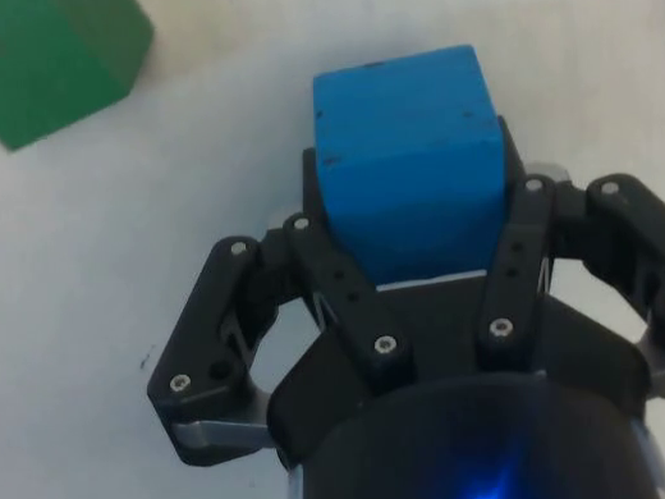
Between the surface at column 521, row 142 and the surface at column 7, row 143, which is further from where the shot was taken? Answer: surface at column 521, row 142
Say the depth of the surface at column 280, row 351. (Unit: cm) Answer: 39.8
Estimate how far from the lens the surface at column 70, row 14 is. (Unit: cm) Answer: 23.0
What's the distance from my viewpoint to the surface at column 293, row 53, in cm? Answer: 29.0
